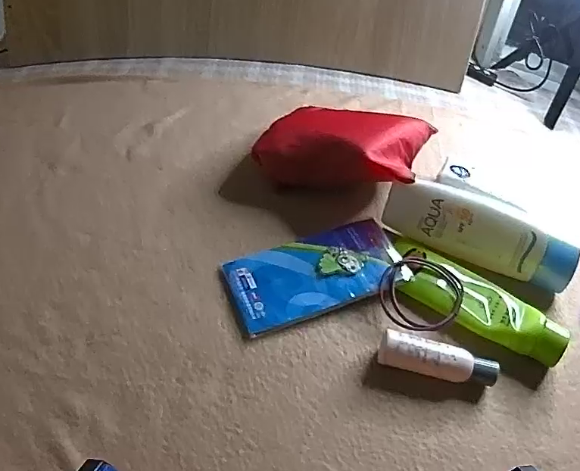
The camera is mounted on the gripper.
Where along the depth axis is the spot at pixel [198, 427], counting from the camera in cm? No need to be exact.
Its depth is about 24 cm.

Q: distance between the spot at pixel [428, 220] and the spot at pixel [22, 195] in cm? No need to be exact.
It comes to 33 cm.

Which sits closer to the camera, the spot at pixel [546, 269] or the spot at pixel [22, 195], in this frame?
The spot at pixel [546, 269] is nearer.

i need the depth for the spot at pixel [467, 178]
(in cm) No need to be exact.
Maybe 35 cm.

